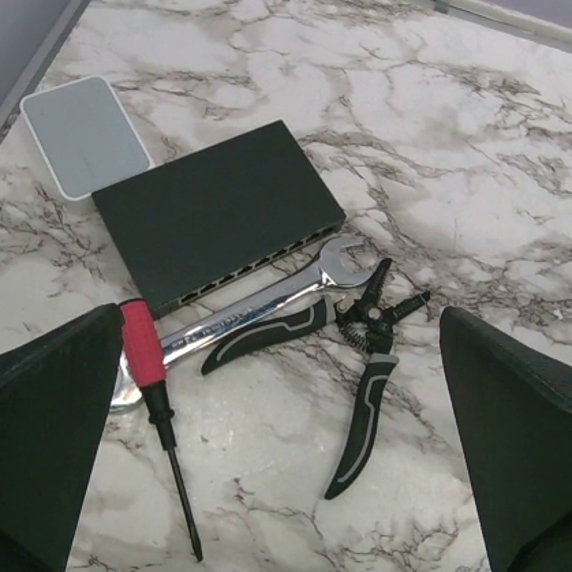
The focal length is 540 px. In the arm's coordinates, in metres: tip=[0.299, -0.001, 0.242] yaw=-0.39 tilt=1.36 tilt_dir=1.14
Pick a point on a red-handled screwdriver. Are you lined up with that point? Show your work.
Red-handled screwdriver: at (144, 352)
Spot straight below the gripper: (236, 439)
Error right in the picture ≈ -0.062 m
Error up in the picture ≈ 0.046 m
Picture right, in the arm's axes = (cos(yaw), sin(yaw)) = (cos(-0.39), sin(-0.39)) = (0.925, -0.380)
Picture up, in the arm's axes = (-sin(yaw), cos(yaw)) = (0.380, 0.925)
Move = error right * picture right + error up * picture up = -0.062 * (0.925, -0.380) + 0.046 * (0.380, 0.925) = (-0.040, 0.066) m
Target = tip + move = (0.299, -0.001) + (-0.040, 0.066) = (0.259, 0.065) m
Length of the move = sqrt((-0.040)^2 + 0.066^2) = 0.077 m
Lined up (within 0.02 m)? 0.077 >= 0.02, so no
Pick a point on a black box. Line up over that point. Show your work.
Black box: at (195, 223)
Spot straight below the gripper: (236, 439)
Error right in the picture ≈ -0.038 m
Error up in the picture ≈ 0.142 m
Picture right, in the arm's axes = (cos(yaw), sin(yaw)) = (cos(-0.39), sin(-0.39)) = (0.925, -0.380)
Picture up, in the arm's axes = (-sin(yaw), cos(yaw)) = (0.380, 0.925)
Move = error right * picture right + error up * picture up = -0.038 * (0.925, -0.380) + 0.142 * (0.380, 0.925) = (0.019, 0.146) m
Target = tip + move = (0.299, -0.001) + (0.019, 0.146) = (0.318, 0.145) m
Length of the move = sqrt(0.019^2 + 0.146^2) = 0.147 m
Lined up to begin with (within 0.02 m)? 0.147 >= 0.02, so no
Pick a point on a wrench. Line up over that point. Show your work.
Wrench: at (325, 272)
Spot straight below the gripper: (236, 439)
Error right in the picture ≈ 0.059 m
Error up in the picture ≈ 0.119 m
Picture right, in the arm's axes = (cos(yaw), sin(yaw)) = (cos(-0.39), sin(-0.39)) = (0.925, -0.380)
Picture up, in the arm's axes = (-sin(yaw), cos(yaw)) = (0.380, 0.925)
Move = error right * picture right + error up * picture up = 0.059 * (0.925, -0.380) + 0.119 * (0.380, 0.925) = (0.100, 0.088) m
Target = tip + move = (0.299, -0.001) + (0.100, 0.088) = (0.399, 0.087) m
Length of the move = sqrt(0.100^2 + 0.088^2) = 0.133 m
Lined up to begin with (within 0.02 m)? 0.133 >= 0.02, so no
